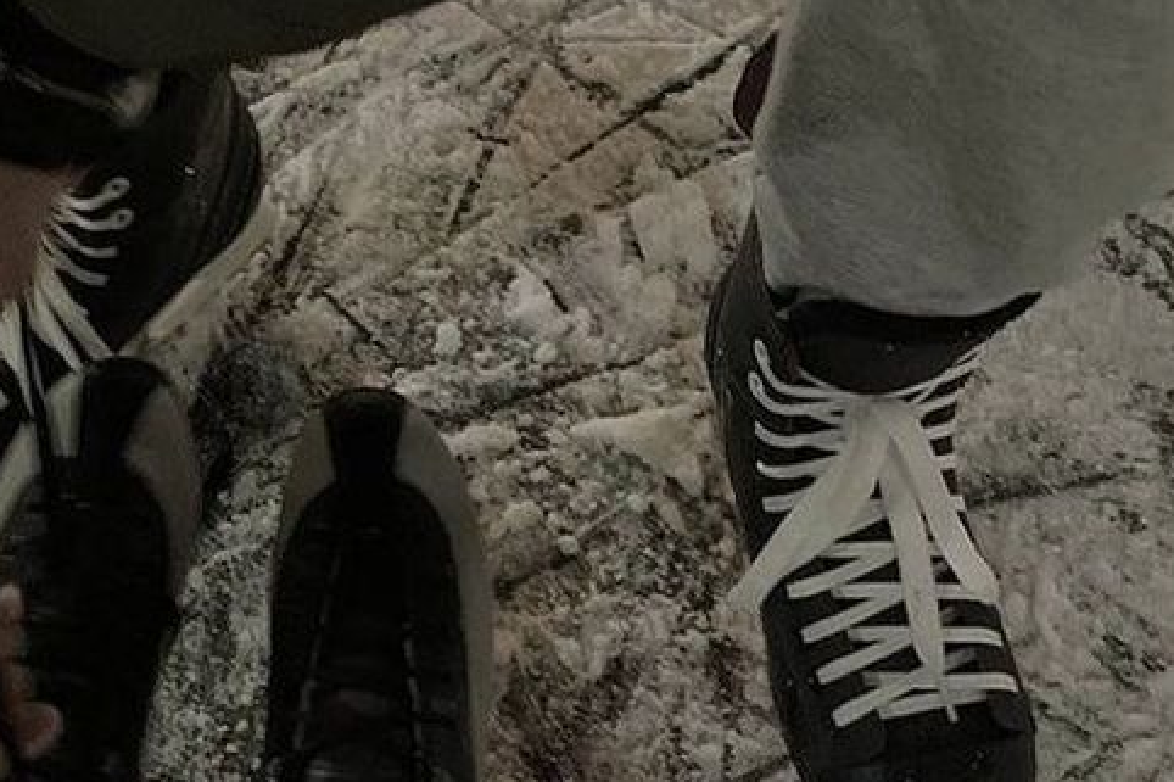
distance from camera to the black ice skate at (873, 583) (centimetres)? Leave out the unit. 95.2
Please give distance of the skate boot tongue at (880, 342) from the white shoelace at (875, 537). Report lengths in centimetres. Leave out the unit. 13.4
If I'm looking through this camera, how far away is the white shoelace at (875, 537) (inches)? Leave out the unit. 37.6
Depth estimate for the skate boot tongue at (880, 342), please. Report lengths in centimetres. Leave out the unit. 84.5
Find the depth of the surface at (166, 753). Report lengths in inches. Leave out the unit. 40.2
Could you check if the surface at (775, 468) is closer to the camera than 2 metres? Yes
